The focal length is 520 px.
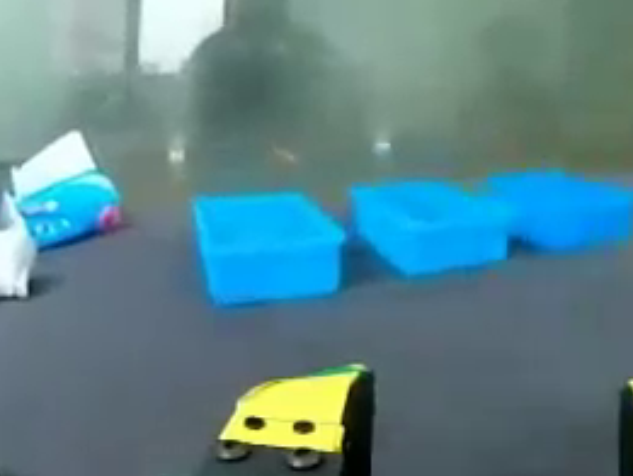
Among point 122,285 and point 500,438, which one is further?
point 122,285

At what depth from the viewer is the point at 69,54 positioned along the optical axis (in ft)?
1.94

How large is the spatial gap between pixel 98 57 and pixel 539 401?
2.035ft

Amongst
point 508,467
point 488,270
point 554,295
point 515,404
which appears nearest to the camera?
point 508,467

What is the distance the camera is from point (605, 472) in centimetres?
20.4

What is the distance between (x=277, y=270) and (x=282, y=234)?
0.339 ft

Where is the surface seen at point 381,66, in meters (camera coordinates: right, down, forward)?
(0.085, -0.236, 0.687)

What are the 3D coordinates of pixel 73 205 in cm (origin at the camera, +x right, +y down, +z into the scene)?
(-28.8, -2.6, 55.1)

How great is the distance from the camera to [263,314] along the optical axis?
411 millimetres

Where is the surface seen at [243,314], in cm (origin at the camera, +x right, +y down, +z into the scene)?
(-6.1, 6.1, 41.2)

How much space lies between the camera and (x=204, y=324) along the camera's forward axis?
1.300 feet

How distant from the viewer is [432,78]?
70.9 centimetres

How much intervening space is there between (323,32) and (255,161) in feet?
0.63

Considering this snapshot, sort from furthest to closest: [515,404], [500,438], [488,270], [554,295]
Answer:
[488,270]
[554,295]
[515,404]
[500,438]

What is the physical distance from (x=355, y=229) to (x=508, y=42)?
393 millimetres

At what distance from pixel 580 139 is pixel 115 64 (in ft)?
2.48

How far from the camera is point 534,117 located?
0.76 meters

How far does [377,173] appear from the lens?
0.73m

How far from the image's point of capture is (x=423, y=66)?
0.70 m

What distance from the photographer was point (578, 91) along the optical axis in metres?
0.77

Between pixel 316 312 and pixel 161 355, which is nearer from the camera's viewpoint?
pixel 161 355

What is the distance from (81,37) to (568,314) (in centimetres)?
63.8

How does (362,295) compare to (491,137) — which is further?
(491,137)
